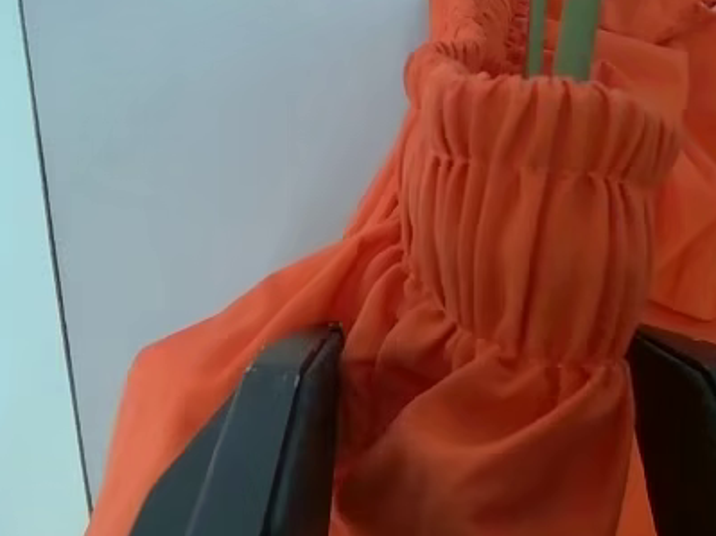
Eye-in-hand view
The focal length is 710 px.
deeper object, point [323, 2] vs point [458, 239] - Point [323, 2].
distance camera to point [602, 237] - 7 centimeters.
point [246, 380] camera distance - 8 centimeters.
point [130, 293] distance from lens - 28 centimeters.
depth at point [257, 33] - 29 centimeters.
